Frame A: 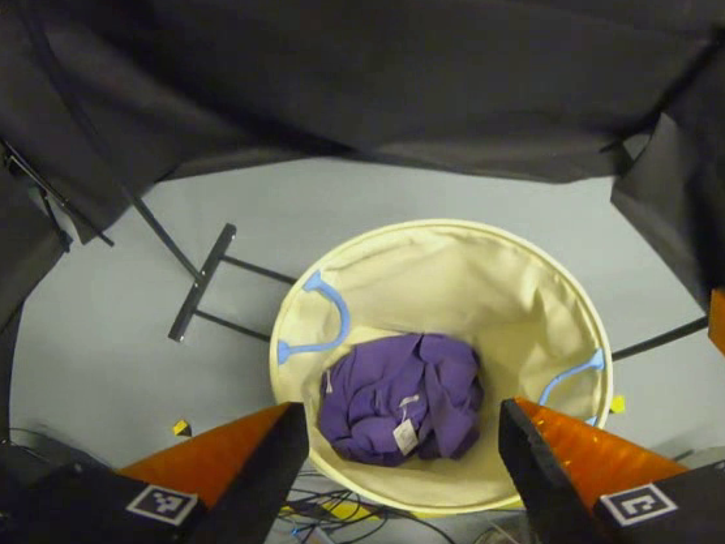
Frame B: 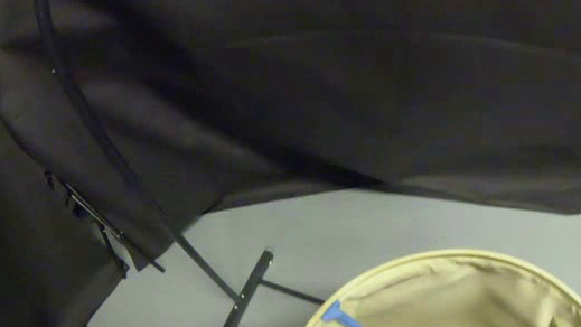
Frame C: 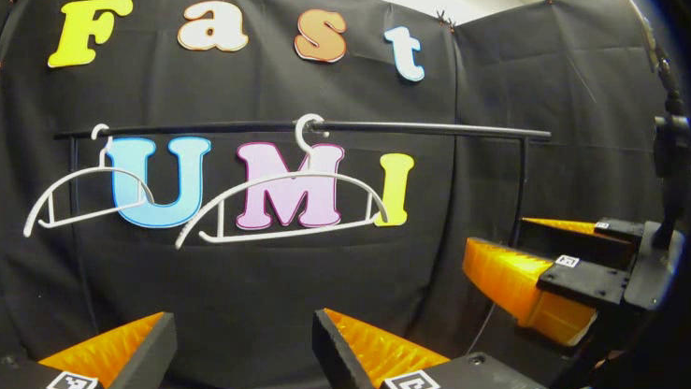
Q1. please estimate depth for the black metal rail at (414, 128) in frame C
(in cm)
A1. Around 46.4 centimeters.

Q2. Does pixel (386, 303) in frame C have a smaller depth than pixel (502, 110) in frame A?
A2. No.

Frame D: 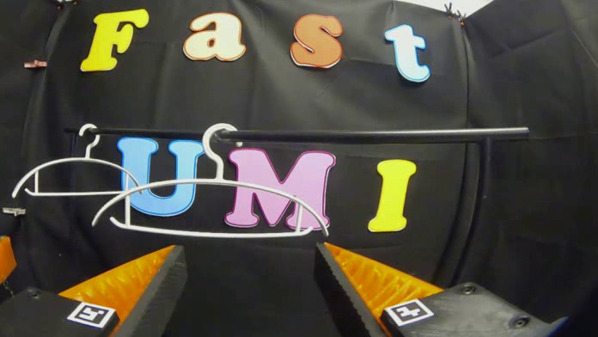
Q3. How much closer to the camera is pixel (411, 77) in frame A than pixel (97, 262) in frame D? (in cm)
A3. 14.1 centimeters.

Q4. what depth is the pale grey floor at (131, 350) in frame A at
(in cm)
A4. Around 81.2 centimeters.

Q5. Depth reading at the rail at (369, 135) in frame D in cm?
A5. Around 31.9 centimeters.

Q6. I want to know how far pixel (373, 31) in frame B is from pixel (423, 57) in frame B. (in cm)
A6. Around 10.6 centimeters.

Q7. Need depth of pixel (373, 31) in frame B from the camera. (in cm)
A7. Around 58.4 centimeters.

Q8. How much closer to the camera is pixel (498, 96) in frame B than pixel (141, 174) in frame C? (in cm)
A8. 10.3 centimeters.

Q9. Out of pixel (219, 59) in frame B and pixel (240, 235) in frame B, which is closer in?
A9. Pixel (219, 59) in frame B.

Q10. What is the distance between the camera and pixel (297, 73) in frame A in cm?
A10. Around 68.0 centimeters.

